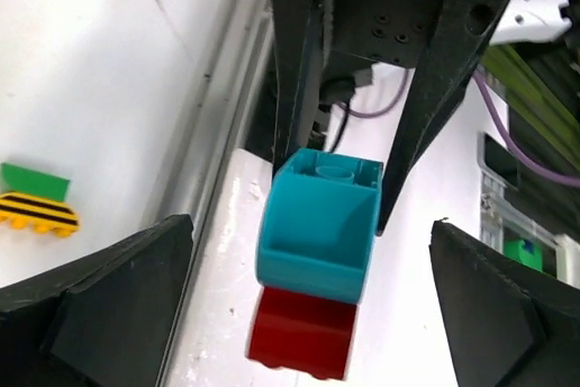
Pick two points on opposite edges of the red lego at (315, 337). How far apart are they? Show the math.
True size ≈ 3.0 cm
Opposite edges: (253, 324), (350, 345)
Size in pixels = √((350 − 253)² + (345 − 324)²) = 99 px
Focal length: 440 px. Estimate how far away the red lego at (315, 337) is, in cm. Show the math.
Distance from the camera = focal length × true size / size in pixels = 440 × 3.0 / 99 = 13.3 cm
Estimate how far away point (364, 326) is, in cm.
57.1
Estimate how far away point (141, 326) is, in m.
0.111
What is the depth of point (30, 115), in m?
0.368
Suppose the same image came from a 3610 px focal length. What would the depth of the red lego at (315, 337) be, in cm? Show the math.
Distance from the camera = focal length × true size / size in pixels = 3610 × 3.0 / 99 = 109.4 cm
